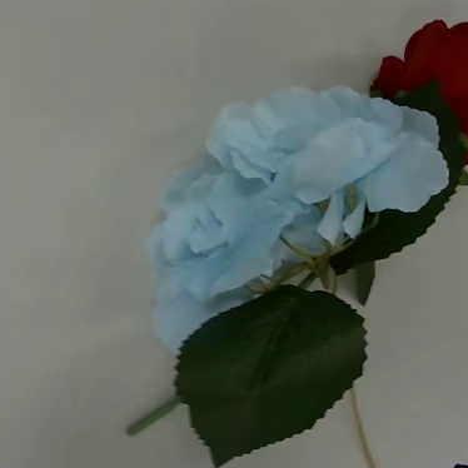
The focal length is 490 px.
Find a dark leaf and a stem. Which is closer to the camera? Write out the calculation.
Dark leaf: at (280, 364), depth ≈ 22.4 cm
Stem: at (354, 401), depth ≈ 33.3 cm
Comparison: 22.4 < 33.3
Closer: dark leaf
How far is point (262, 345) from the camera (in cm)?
23.0
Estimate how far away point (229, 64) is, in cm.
28.2
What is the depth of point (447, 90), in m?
0.261
